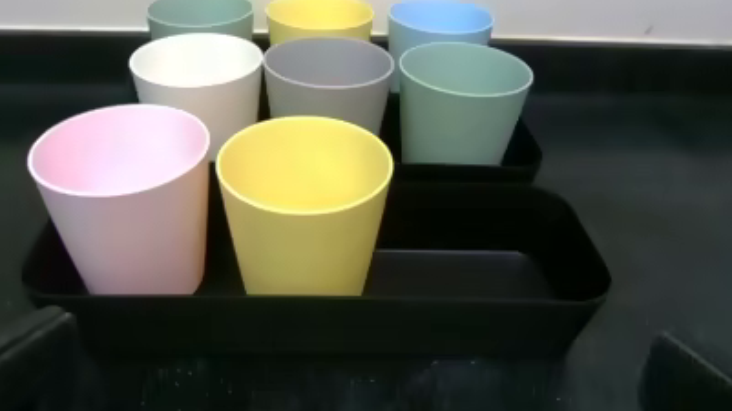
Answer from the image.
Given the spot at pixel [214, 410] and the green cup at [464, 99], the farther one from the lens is the green cup at [464, 99].
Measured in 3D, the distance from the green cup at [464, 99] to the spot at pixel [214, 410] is 195 mm.
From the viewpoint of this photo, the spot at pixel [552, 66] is 522 mm away.
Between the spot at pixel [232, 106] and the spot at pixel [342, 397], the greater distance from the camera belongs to the spot at pixel [232, 106].
